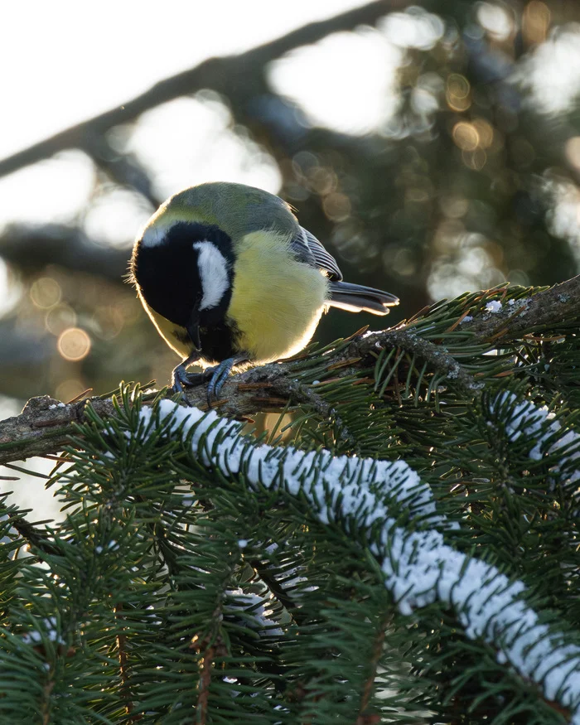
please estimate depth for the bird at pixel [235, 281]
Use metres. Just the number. 0.359
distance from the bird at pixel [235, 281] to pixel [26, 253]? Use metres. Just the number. 0.140
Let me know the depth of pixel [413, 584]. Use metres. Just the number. 0.198
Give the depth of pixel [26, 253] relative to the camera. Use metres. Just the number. 0.460
